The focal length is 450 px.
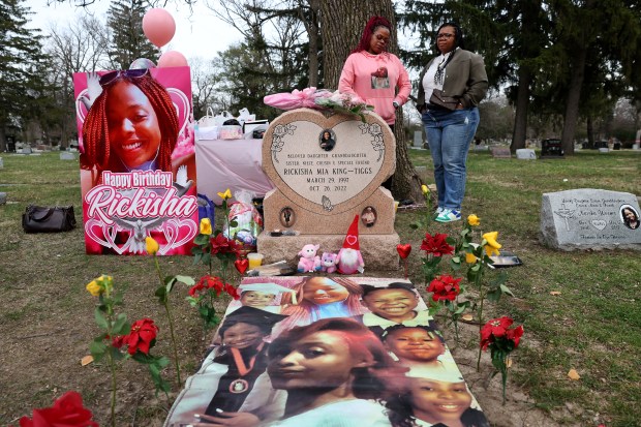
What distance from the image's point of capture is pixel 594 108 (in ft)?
69.0

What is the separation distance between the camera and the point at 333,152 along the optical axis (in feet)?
12.2

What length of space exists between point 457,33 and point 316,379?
405cm

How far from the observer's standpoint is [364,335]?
2.18 metres

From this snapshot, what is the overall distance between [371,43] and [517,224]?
2.56 meters

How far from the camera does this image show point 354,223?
355 centimetres

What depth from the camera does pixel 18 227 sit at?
537 cm

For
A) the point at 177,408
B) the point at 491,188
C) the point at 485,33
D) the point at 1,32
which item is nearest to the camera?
the point at 177,408

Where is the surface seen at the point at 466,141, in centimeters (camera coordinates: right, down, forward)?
(153, -76, 471)

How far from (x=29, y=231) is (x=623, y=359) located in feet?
18.3

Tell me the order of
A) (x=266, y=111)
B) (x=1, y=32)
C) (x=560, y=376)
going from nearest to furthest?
1. (x=560, y=376)
2. (x=266, y=111)
3. (x=1, y=32)

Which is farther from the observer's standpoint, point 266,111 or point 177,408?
point 266,111

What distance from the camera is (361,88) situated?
4.29 m

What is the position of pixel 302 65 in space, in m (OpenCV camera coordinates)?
(-0.79, -6.44, 19.66)

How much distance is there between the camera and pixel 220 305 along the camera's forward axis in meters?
2.91

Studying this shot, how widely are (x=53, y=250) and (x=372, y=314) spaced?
3454 mm

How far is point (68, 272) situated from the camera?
367cm

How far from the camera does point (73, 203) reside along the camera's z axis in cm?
709

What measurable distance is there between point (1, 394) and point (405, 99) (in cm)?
388

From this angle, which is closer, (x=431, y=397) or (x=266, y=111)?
(x=431, y=397)

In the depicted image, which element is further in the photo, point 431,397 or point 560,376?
point 560,376

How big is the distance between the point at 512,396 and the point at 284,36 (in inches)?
1129

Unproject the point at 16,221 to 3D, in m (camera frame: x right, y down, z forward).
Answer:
(-3.88, 0.11, 5.74)
